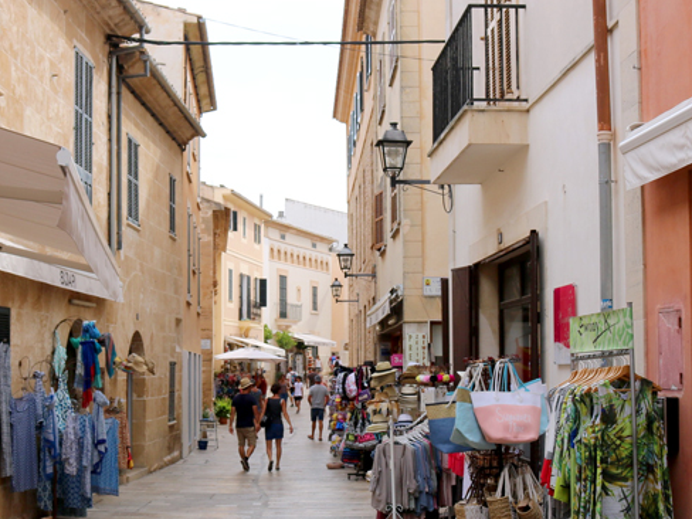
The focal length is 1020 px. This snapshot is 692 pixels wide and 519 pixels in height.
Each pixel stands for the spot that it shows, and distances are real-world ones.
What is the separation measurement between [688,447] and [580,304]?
1770mm

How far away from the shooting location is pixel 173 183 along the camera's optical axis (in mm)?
19973

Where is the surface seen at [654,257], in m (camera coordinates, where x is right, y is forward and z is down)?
(1.81, 6.14, -0.01)

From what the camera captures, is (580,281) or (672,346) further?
(580,281)

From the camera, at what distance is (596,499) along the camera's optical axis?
5567mm

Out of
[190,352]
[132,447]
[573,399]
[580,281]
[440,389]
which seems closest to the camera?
[573,399]

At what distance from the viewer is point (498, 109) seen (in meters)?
8.79

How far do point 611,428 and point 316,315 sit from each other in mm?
54294

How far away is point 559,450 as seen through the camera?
5.83m

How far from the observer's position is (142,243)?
1677 centimetres

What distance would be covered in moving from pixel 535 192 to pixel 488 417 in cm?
238

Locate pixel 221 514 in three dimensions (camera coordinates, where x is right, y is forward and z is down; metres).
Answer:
(-1.47, 11.78, 3.01)

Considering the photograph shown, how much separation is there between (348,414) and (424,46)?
21.5 ft

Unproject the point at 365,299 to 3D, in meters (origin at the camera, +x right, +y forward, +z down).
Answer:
(0.49, 26.88, 1.08)

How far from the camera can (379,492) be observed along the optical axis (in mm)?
10101

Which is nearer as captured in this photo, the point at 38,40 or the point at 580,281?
the point at 580,281

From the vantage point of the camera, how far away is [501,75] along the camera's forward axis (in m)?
9.36

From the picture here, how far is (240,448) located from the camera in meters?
17.5

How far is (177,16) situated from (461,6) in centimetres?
1168

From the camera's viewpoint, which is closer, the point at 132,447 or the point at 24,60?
the point at 24,60

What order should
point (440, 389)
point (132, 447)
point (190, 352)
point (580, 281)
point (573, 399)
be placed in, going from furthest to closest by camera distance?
point (190, 352), point (132, 447), point (440, 389), point (580, 281), point (573, 399)

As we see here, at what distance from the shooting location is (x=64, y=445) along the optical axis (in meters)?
10.6

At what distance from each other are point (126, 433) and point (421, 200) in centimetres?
600
